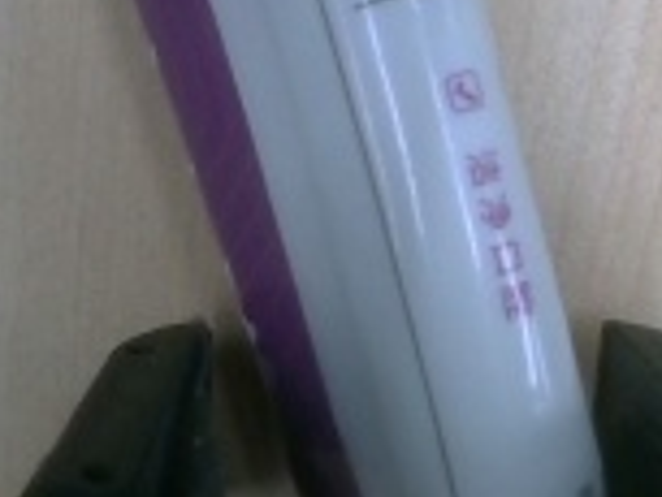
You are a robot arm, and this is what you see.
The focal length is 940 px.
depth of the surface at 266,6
The depth is 7.6 cm.
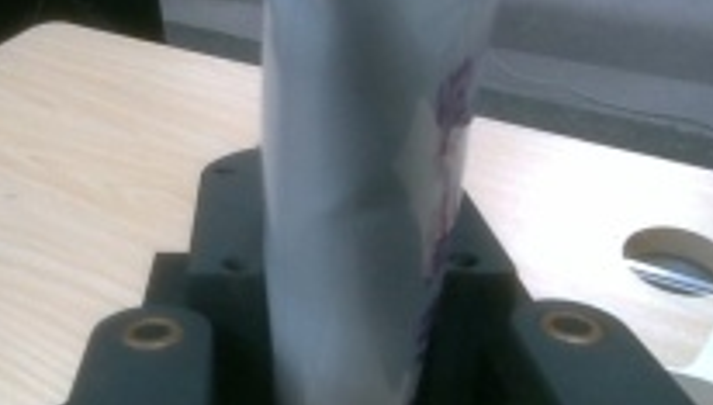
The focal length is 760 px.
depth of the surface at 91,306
The depth is 37.6 cm.
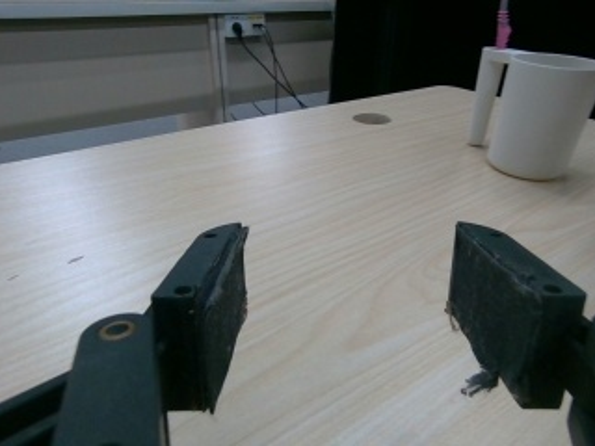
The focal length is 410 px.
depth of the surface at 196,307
The depth is 7.0 cm.
